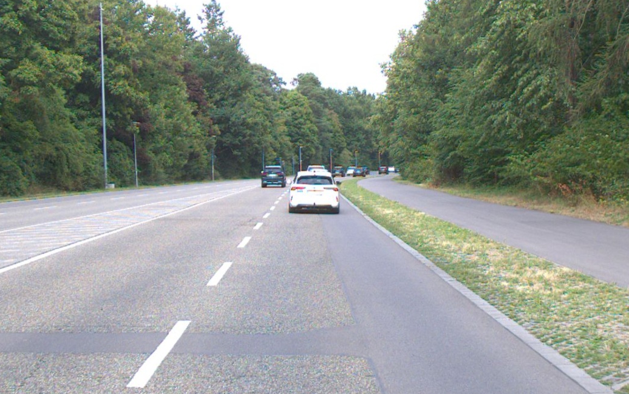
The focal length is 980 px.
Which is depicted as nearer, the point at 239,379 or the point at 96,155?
the point at 239,379

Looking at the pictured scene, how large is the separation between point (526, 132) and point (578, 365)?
34.0 meters

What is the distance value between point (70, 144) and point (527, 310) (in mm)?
57599

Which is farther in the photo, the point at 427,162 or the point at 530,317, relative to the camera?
the point at 427,162

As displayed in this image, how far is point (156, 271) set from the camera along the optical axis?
1461 cm

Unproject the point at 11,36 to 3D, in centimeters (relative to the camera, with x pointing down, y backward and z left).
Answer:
(-845, -5411, 1676)

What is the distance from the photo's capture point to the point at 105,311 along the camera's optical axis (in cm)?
1062

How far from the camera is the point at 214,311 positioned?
10.7 metres

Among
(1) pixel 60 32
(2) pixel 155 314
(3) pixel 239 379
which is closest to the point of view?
(3) pixel 239 379

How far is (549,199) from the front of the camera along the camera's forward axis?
36.1 m

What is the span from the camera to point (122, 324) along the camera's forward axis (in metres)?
9.71

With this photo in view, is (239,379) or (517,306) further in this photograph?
(517,306)

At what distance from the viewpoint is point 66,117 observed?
7220 cm

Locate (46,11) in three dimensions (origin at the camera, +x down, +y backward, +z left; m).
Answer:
(-10.15, -56.16, 15.42)

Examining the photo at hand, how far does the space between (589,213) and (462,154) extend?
3041 centimetres

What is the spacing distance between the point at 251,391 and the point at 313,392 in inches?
17.2

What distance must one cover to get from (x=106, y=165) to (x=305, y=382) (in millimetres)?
71952

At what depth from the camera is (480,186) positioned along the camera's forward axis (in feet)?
170

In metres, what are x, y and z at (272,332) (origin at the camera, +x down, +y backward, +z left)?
(1.23, -9.34, 0.40)

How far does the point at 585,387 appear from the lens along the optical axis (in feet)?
23.3

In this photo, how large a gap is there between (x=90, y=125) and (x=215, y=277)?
224 ft

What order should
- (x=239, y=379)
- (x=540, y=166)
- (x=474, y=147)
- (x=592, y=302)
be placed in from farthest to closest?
(x=474, y=147) > (x=540, y=166) > (x=592, y=302) > (x=239, y=379)

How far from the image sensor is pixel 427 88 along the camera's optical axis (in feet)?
261
